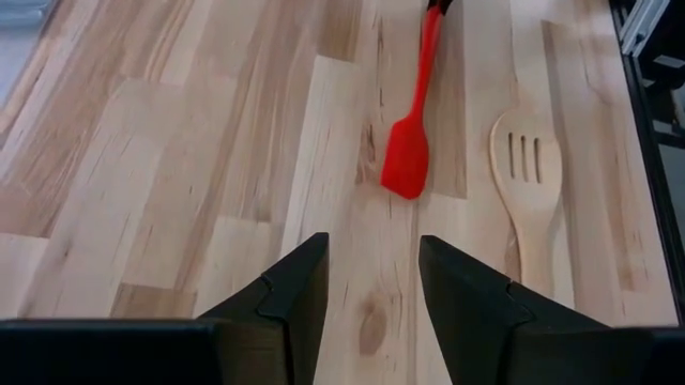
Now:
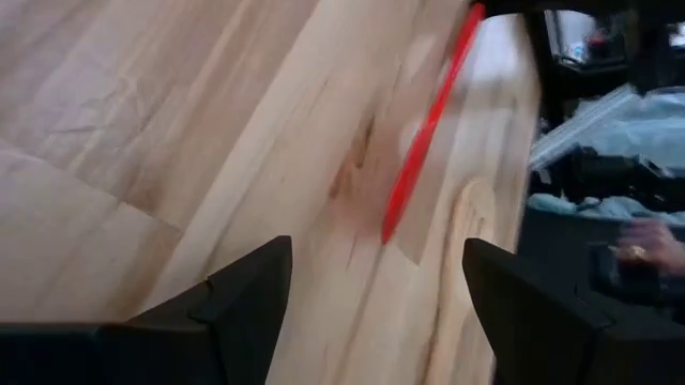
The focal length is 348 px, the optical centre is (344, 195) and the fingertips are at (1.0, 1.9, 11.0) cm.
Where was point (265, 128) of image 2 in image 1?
[304, 169]
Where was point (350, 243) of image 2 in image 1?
[386, 204]
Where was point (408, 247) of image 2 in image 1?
[447, 190]
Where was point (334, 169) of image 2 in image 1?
[353, 169]
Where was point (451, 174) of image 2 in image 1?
[472, 124]
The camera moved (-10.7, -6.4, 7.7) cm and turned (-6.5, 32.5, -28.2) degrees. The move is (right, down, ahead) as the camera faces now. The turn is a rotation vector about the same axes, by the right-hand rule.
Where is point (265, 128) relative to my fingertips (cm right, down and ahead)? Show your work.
Match in image 1: (304, 169)
Lens distortion: small
Corrected for the turn = (304, 169) rotated by (6.5, -32.5, 28.2) degrees = (105, 39)
Disparity in x = 105 - 265 = -160 px
Pixels from centre = 105 - 344 = -239 px
Depth = (focal length × move right - pixels from centre × move ahead) / disparity = (348 × (-10.7) - (-239) × 7.7) / (-160) = (-3723.6 - (-1840.3)) / (-160) = -1883.3 / (-160) = 11.8 cm
Right of the camera = (x - centre x) × depth / focal length = (265 - 344) × 11.8 / 348 = -2.7 cm
Down from the camera = (y - centre y) × depth / focal length = (128 - 195) × 11.8 / 348 = -2.3 cm
Offset = (right, down, depth) - fingertips = (-2.7, -2.3, 11.8) - (1.0, 1.9, 11.0) = (-3.7, -4.2, 0.8) cm
Between the fingers? no
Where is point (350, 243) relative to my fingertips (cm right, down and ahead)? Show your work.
Match in image 1: (386, 204)
Lens distortion: small
Corrected for the turn = (386, 204) rotated by (6.5, -32.5, 28.2) degrees = (186, 132)
Disparity in x = 186 - 350 = -164 px
Pixels from centre = 186 - 344 = -158 px
Depth = (focal length × move right - pixels from centre × move ahead) / disparity = (348 × (-10.7) - (-158) × 7.7) / (-164) = (-3723.6 - (-1216.6)) / (-164) = -2507 / (-164) = 15.3 cm
Right of the camera = (x - centre x) × depth / focal length = (350 - 344) × 15.3 / 348 = 0.3 cm
Down from the camera = (y - centre y) × depth / focal length = (243 - 195) × 15.3 / 348 = 2.1 cm
Offset = (right, down, depth) - fingertips = (0.3, 2.1, 15.3) - (1.0, 1.9, 11.0) = (-0.7, 0.2, 4.3) cm
Between the fingers? no
